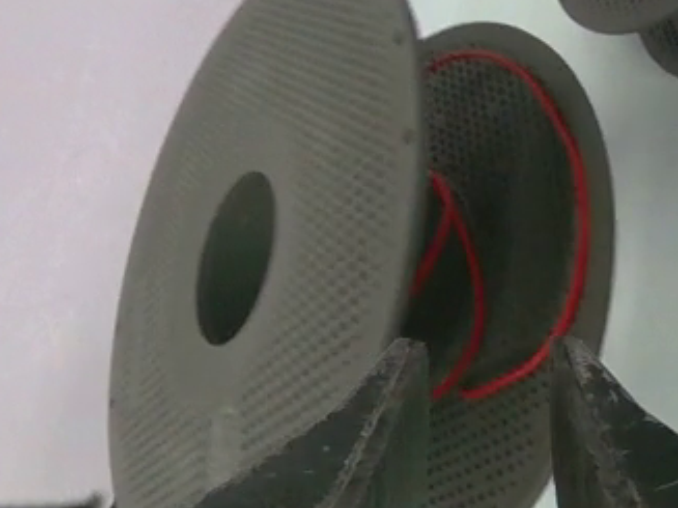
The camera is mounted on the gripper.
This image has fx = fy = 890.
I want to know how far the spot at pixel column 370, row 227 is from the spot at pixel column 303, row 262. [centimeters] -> The vector from the spot at pixel column 370, row 227 to the spot at pixel column 303, row 262 has a length of 3.1 centimetres.
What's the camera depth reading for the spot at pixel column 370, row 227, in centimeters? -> Seen from the camera, the spot at pixel column 370, row 227 lies at a depth of 21.8 centimetres.
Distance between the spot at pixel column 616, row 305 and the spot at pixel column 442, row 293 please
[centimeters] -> Between the spot at pixel column 616, row 305 and the spot at pixel column 442, row 293, the distance is 20.3 centimetres.
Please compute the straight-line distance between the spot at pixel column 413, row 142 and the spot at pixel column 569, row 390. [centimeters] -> Measured in 3D, the distance from the spot at pixel column 413, row 142 to the spot at pixel column 569, row 390 is 10.4 centimetres.
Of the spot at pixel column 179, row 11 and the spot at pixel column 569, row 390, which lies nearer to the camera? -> Out of the spot at pixel column 179, row 11 and the spot at pixel column 569, row 390, closest to the camera is the spot at pixel column 569, row 390.
